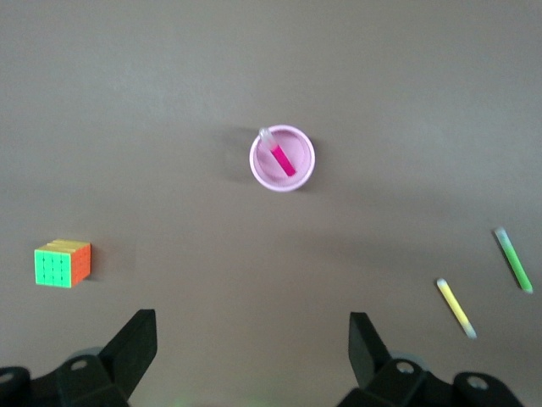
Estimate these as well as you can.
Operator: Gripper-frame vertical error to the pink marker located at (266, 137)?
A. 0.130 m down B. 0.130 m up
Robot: B.
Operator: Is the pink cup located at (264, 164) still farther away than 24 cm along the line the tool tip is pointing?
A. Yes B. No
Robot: A.
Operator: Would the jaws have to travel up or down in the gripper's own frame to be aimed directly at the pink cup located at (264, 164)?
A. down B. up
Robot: B.
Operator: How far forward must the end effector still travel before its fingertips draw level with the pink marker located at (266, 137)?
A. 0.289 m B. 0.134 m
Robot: A.
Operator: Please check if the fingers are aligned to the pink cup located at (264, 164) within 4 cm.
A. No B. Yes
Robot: A.
